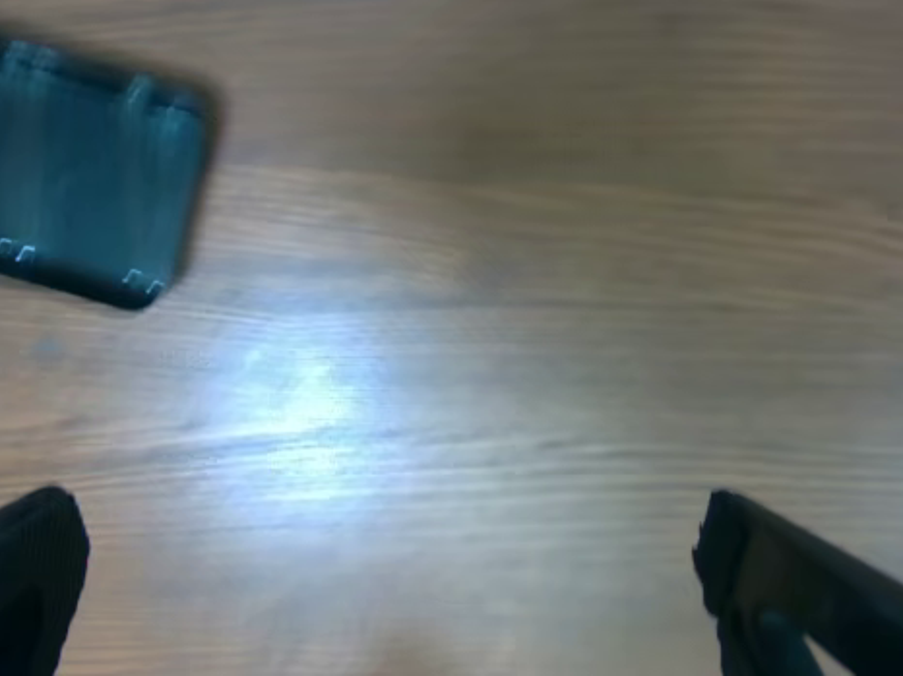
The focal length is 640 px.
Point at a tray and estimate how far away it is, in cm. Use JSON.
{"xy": [33, 163], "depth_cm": 39.2}
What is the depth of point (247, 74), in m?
0.39
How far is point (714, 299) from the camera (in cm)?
41.2
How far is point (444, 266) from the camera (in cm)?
40.6
